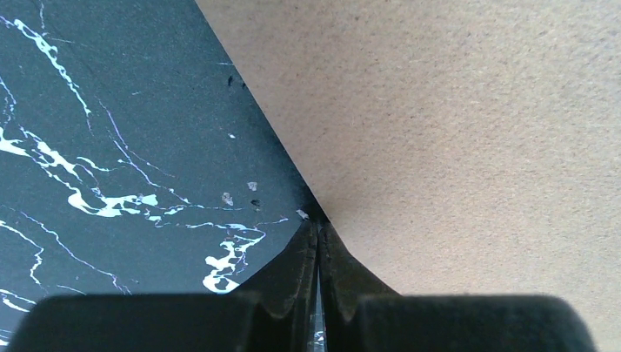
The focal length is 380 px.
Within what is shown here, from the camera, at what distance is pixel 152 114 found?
0.356ft

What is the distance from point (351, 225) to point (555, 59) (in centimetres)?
8.3

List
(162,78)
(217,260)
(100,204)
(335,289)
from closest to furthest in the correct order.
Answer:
(335,289) → (162,78) → (100,204) → (217,260)

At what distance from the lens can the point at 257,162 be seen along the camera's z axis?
12.3 centimetres

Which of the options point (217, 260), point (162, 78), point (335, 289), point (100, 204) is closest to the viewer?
point (335, 289)

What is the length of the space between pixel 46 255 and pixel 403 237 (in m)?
0.15

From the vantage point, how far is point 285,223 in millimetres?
146

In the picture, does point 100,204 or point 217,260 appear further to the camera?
point 217,260

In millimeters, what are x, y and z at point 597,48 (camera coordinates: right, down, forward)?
(70, -31, 89)

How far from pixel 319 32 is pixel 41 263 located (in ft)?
0.51

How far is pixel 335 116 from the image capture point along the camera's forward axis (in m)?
0.11

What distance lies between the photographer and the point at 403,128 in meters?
0.11

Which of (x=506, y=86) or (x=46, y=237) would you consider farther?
(x=46, y=237)

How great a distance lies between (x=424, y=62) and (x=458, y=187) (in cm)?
5.0

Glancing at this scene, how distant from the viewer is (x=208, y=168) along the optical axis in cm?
12.4

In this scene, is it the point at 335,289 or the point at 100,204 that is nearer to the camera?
the point at 335,289

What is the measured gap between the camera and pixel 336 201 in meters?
0.13

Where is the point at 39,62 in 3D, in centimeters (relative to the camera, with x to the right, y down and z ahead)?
(-6.8, -2.9, 9.7)

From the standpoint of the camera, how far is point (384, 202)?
0.13 meters

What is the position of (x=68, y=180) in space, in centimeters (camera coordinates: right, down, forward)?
(-8.1, 0.2, 12.7)

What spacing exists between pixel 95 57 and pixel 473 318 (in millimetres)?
103

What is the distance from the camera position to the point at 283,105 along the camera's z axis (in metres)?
0.10

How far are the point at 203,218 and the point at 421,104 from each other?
89 mm
